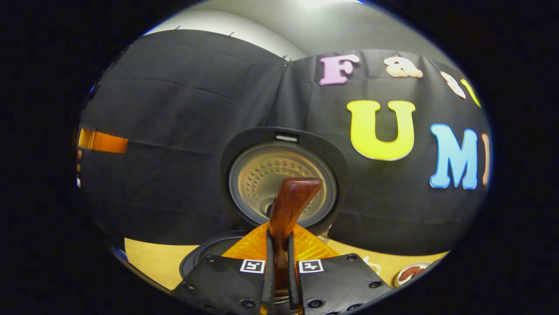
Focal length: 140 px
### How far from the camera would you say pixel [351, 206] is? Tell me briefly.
Depth: 54.1 cm.

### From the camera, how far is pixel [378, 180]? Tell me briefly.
I'd say 49.4 cm.

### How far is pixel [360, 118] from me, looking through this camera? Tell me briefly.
58.1 cm or so.

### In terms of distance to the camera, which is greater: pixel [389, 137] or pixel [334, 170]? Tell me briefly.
Pixel [389, 137], I'd say.

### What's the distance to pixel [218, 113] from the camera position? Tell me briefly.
Looks like 72.2 cm.

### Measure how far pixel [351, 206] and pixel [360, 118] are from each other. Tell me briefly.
Close to 47.9 cm.

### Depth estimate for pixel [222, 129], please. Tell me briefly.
Depth: 74.9 cm.

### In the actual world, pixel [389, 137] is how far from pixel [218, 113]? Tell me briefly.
I'd say 91.8 cm.

